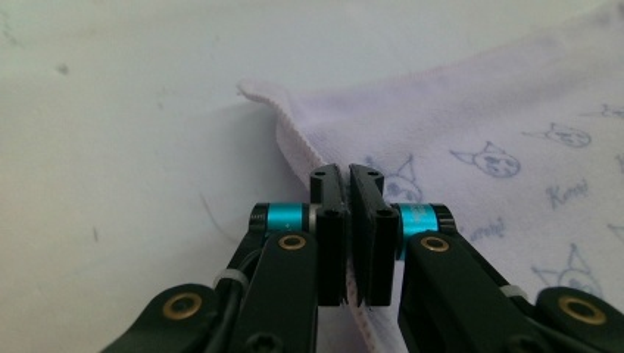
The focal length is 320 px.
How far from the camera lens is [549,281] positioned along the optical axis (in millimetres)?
141

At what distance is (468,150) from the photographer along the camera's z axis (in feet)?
0.574

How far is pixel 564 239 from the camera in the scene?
0.153 metres

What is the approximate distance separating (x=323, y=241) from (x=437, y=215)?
3.0 cm

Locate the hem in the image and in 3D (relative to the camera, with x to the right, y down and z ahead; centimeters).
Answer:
[298, 150], at (-0.6, -1.1, 14.3)

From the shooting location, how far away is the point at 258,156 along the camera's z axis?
6.13 inches

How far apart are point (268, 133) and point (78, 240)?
3.66 inches

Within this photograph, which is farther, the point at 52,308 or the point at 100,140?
the point at 100,140

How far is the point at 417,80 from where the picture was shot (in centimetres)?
20.0

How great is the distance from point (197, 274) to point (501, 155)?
16.6cm

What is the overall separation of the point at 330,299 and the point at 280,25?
7.45 inches

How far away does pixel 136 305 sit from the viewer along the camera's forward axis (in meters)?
0.115

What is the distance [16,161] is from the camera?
0.453ft

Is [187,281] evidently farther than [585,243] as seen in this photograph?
No

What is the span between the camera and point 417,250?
2.67 inches

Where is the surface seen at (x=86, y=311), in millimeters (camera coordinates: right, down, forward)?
(-80, 48, 112)

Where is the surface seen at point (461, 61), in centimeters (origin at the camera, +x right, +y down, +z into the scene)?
(10.2, -7.9, 21.8)

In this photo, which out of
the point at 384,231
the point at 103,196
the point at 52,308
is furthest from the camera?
the point at 103,196
